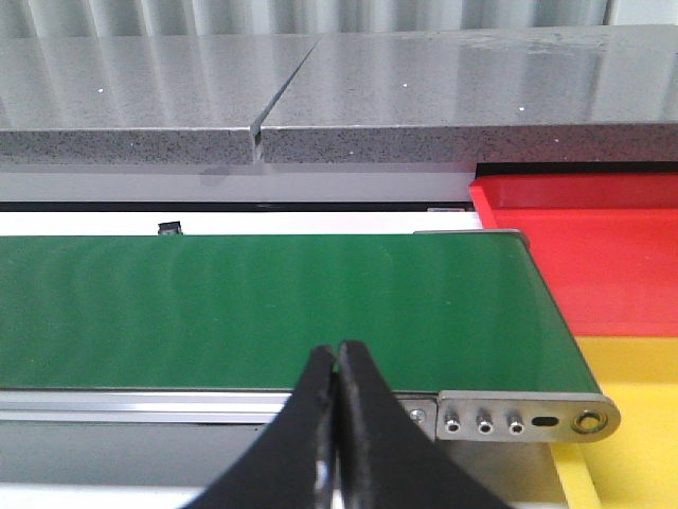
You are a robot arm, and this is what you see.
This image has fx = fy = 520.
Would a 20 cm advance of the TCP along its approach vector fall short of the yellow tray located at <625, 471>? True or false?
False.
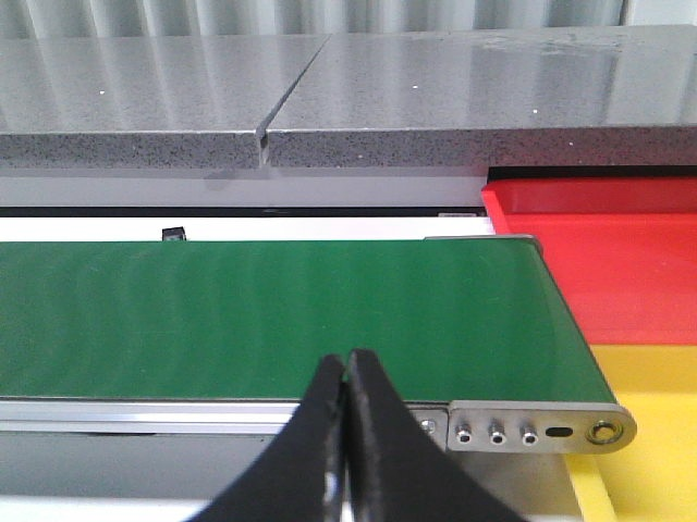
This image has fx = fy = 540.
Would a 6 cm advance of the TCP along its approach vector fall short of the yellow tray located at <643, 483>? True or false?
True.
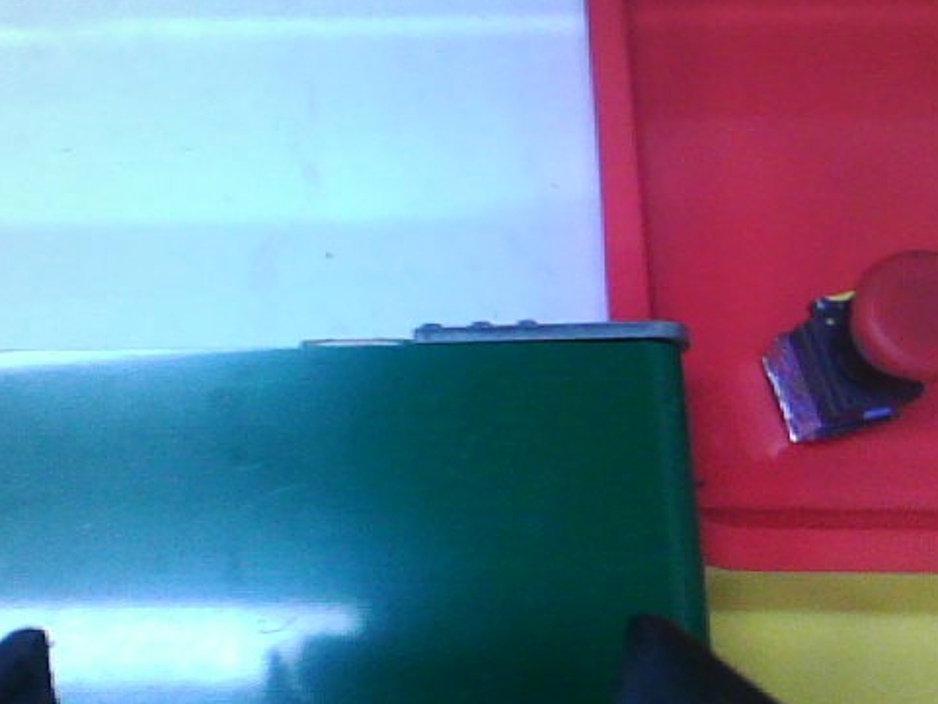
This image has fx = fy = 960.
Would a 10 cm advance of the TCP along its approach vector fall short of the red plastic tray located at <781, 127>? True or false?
True.
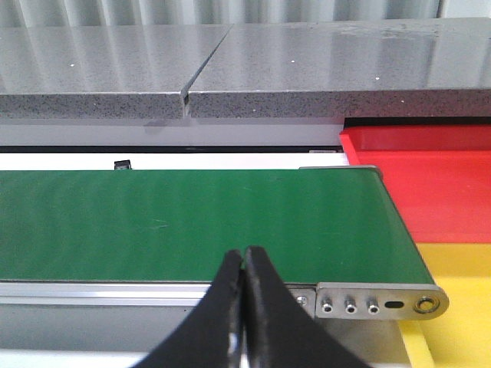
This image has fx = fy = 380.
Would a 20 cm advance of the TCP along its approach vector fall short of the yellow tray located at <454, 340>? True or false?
False.
